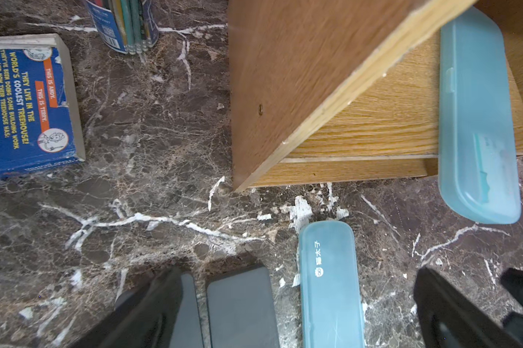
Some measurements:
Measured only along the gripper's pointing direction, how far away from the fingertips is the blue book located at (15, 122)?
Approx. 15.6 cm.
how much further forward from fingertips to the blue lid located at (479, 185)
Approx. 9.7 cm.
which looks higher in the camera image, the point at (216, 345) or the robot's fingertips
The robot's fingertips.
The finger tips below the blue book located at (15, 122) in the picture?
Yes.
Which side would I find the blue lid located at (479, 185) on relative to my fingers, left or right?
Right.
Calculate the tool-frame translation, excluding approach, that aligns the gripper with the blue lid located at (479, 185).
14.4 cm to the right, 2.9 cm down.
